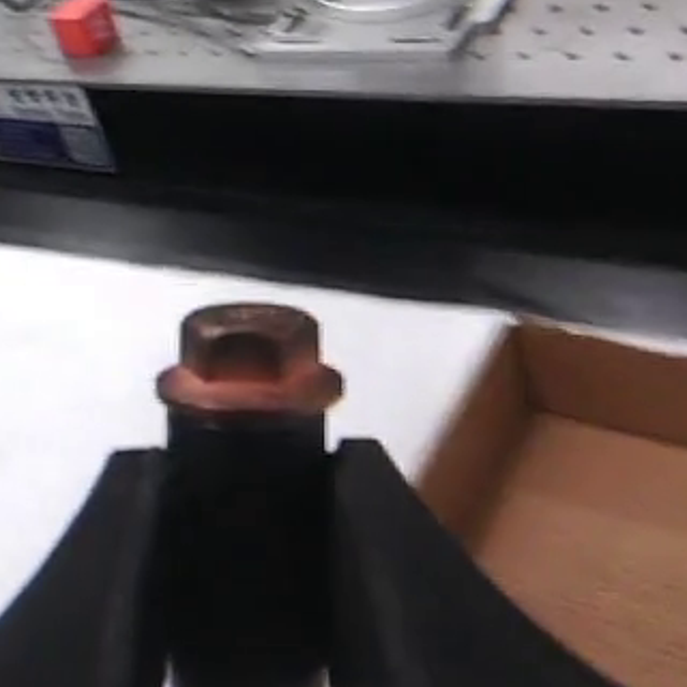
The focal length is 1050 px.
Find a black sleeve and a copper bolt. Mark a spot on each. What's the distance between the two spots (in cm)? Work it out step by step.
Black sleeve: pixel (247, 595), depth ~ 10.6 cm
Copper bolt: pixel (252, 361), depth ~ 10.7 cm
Offset across the image ~ 2.3 cm
Depth offset = 10.7 - 10.6 = 0.1 cm
Total distance = sqrt(offset across the image**2 + depth offset**2) = sqrt(2.3**2 + 0.1**2) = 2.3 cm
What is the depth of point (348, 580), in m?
0.10
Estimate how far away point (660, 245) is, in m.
0.48
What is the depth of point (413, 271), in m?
0.52
